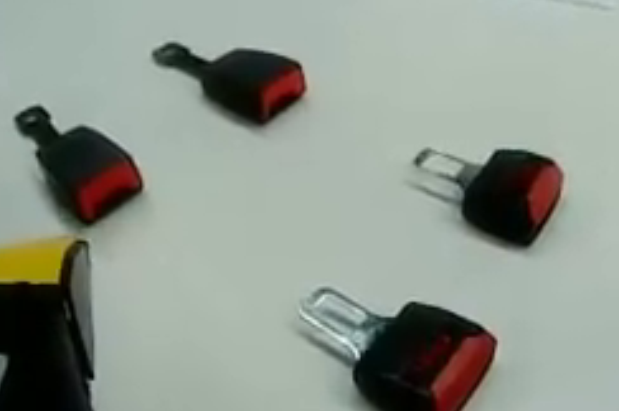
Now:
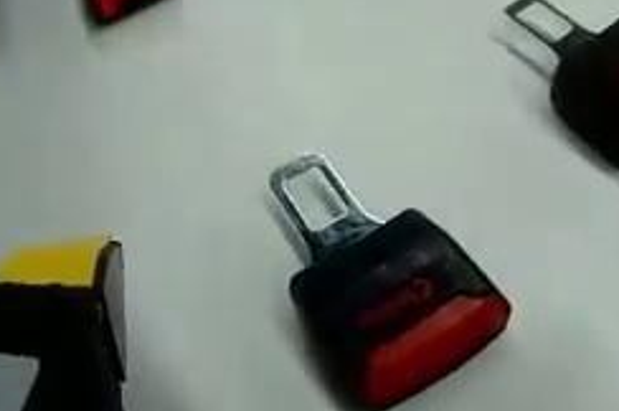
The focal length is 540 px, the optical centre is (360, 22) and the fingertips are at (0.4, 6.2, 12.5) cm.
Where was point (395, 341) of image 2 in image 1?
[437, 379]
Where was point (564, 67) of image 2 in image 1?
[467, 192]
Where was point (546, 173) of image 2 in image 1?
[476, 262]
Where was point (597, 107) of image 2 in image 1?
[497, 211]
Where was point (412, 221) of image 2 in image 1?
[416, 308]
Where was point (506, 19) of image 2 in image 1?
[413, 169]
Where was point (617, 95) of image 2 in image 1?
[510, 200]
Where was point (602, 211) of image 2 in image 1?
[522, 277]
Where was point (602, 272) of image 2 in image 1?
[538, 316]
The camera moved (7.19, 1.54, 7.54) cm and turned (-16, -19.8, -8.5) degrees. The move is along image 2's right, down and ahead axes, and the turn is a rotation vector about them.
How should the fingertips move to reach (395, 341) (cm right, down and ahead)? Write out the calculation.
In image 1: (437, 379)
Lens distortion: large, but it mostly cancels out here
Corrected for the turn = (437, 379) rotated by (16, 19.8, 8.5) degrees = (577, 233)
Parallax in x = 577 - 395 = 182 px
Pixels from centre = 577 - 360 = 217 px
Depth = (focal length * move right - pixels from centre * move ahead) / parallax = (540 * 7.19 - 217 * 7.54) / 182 = (3882.6 - 1636.18) / 182 = 2246.42 / 182 = 12.3 cm
Right of the camera ≈ 0.9 cm
Down from the camera ≈ 8.3 cm
Offset = (right, down, depth) - fingertips = (0.9, 8.3, 12.3) - (0.4, 6.2, 12.5) = (0.5, 2.1, -0.2) cm
Between the fingers? no
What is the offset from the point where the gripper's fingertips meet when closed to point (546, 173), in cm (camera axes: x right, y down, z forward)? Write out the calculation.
In image 1: (476, 262)
Lens distortion: large, but it mostly cancels out here
Corrected for the turn = (476, 262) rotated by (16, 19.8, 8.5) degrees = (645, 145)
Parallax in x = 645 - 546 = 99 px
Pixels from centre = 645 - 360 = 285 px
Depth = (focal length * move right - pixels from centre * move ahead) / parallax = (540 * 7.19 - 285 * 7.54) / 99 = (3882.6 - 2148.9) / 99 = 1733.7 / 99 = 17.5 cm
Right of the camera ≈ 6.5 cm
Down from the camera ≈ 5.3 cm
Offset = (right, down, depth) - fingertips = (6.5, 5.3, 17.5) - (0.4, 6.2, 12.5) = (6.1, -0.9, 5.0) cm
Between the fingers? no
